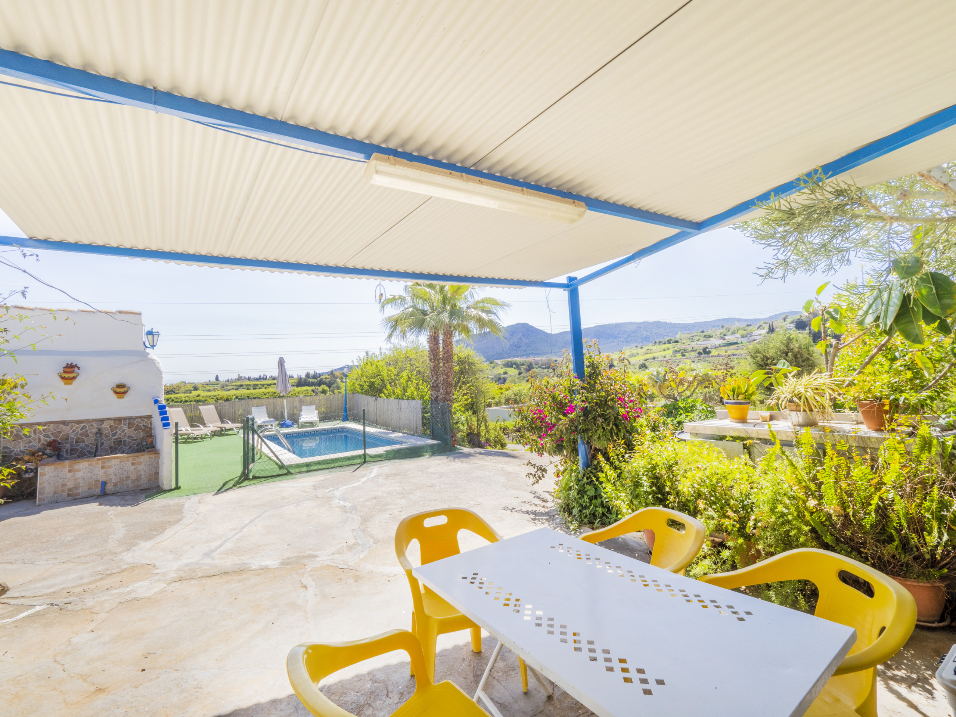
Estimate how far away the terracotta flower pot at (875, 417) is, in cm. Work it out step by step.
Opposite edges: (857, 407), (889, 407)
True size: about 24.2 cm
Apparent size = 889 - 857 = 32 px
Focal length: about 430 px
Depth = focal length * true size / apparent size = 430 * 24.2 / 32 = 325.2 cm
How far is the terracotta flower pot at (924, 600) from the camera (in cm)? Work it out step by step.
Opposite edges: (899, 583), (945, 583)
True size: about 27.0 cm
Apparent size = 945 - 899 = 46 px
Depth = focal length * true size / apparent size = 430 * 27.0 / 46 = 252.4 cm
